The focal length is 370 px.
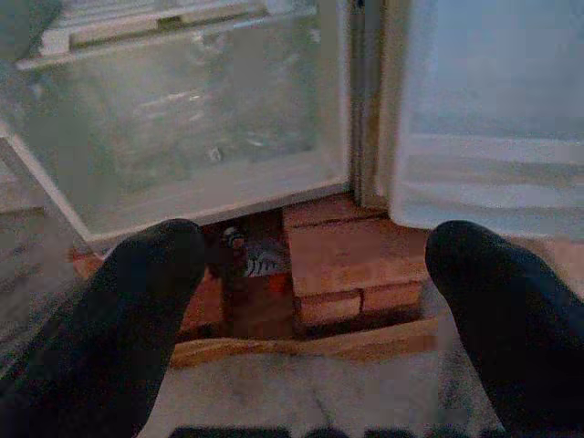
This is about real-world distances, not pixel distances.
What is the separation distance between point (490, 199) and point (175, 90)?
0.438 meters

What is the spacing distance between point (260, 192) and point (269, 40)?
0.218 meters

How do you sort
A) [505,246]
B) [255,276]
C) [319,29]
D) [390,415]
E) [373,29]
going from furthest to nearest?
1. [255,276]
2. [390,415]
3. [319,29]
4. [373,29]
5. [505,246]

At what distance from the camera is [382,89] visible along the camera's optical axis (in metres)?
0.392

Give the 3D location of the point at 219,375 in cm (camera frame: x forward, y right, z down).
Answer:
(64.6, -12.9, 27.1)

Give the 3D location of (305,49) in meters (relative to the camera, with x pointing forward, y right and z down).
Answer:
(0.526, 0.017, -0.244)

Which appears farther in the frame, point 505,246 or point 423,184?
point 423,184

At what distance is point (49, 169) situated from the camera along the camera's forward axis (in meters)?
0.466

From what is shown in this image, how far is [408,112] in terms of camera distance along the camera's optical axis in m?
0.356

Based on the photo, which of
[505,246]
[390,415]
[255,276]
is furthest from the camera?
[255,276]

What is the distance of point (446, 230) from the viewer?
9.8 centimetres

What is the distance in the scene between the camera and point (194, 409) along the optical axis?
61.2 centimetres

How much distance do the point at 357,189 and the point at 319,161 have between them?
95 millimetres

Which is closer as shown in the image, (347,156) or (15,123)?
(15,123)

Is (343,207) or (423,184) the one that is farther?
(343,207)

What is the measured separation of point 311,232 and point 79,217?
33.6 cm

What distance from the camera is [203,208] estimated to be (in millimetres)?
576

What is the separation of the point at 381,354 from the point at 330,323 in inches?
4.20

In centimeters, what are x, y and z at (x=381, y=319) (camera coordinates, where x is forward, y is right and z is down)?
(63.3, 15.2, 17.1)

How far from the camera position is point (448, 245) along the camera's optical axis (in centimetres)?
9.4

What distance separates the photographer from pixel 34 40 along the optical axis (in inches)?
18.48

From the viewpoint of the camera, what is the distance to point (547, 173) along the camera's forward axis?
369 mm

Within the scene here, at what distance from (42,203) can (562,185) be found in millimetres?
612
